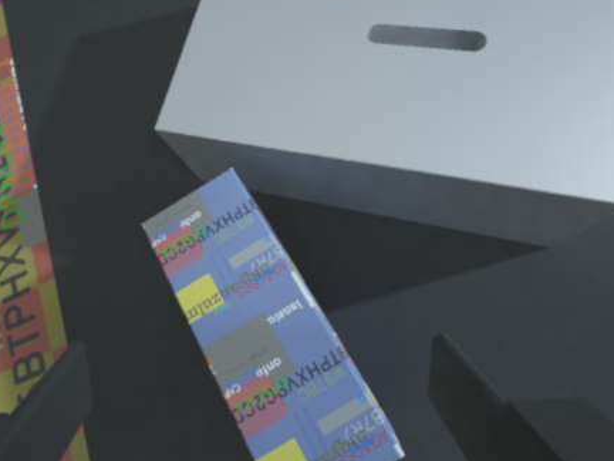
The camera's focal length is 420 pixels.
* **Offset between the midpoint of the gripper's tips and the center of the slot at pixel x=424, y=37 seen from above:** 0.15 m
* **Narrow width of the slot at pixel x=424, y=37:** 0.01 m
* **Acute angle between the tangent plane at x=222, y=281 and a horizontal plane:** 0 deg
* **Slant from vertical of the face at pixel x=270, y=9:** 90 deg
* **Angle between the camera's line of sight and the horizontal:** 73 deg
